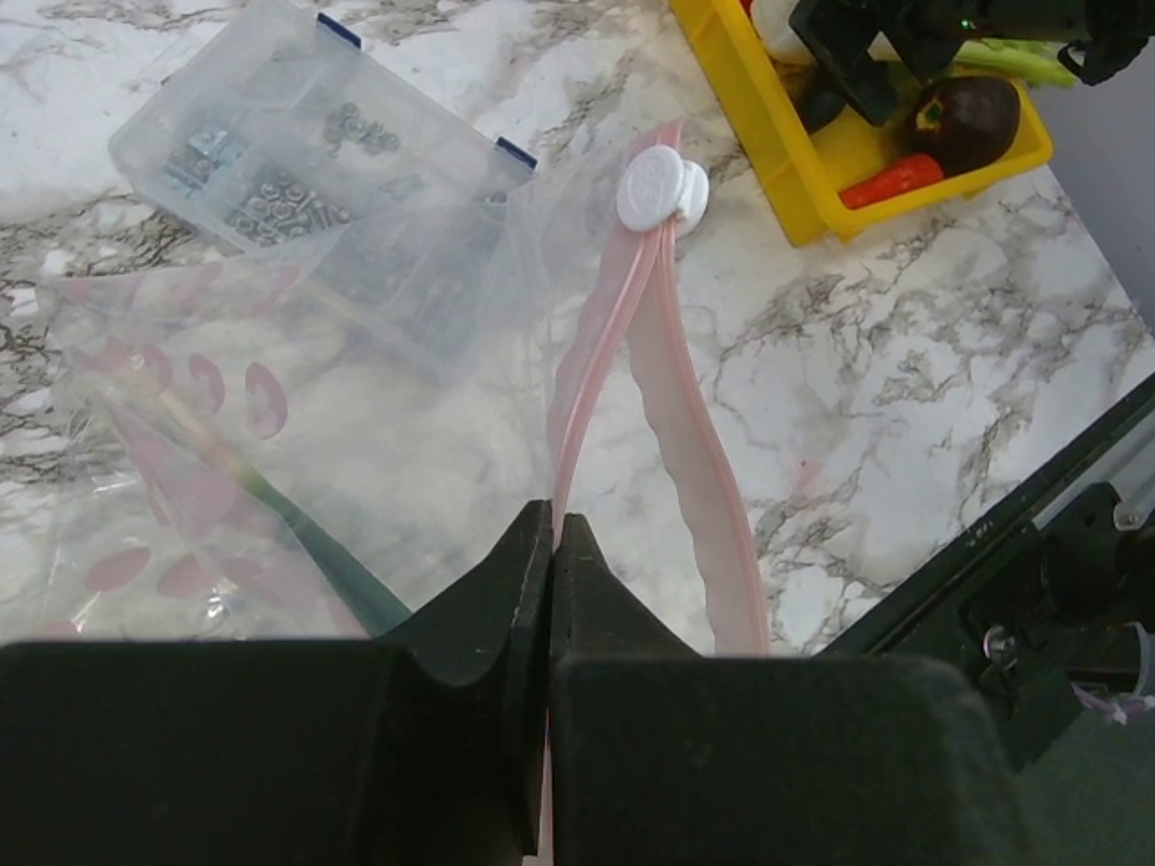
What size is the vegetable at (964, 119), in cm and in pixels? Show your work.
True size ≈ 7.7 cm
Opposite edges: (923, 92), (1007, 147)
Size in pixels = √((1007 − 923)² + (147 − 92)²) = 100 px
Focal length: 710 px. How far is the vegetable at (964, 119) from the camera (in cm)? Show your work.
Distance = focal length × true size / size in pixels = 710 × 7.7 / 100 = 54.7 cm
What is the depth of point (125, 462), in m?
0.342
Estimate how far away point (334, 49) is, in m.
0.401
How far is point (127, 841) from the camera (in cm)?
2.8
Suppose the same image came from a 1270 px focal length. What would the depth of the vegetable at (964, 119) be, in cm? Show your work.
Distance = focal length × true size / size in pixels = 1270 × 7.7 / 100 = 97.8 cm
